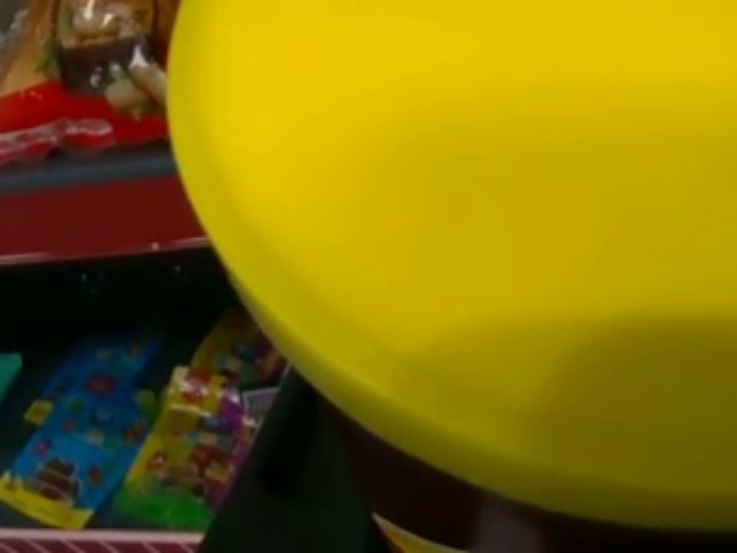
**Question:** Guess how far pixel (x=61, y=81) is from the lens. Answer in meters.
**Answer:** 0.462 m

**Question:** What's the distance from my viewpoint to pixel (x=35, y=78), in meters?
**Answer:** 0.469 m

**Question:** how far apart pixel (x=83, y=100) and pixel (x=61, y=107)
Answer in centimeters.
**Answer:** 1.5 cm

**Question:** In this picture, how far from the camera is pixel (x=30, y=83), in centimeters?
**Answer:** 47.1 cm

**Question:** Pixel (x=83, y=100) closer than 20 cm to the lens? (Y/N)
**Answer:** N

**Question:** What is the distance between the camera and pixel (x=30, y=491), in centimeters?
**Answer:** 80.9 cm

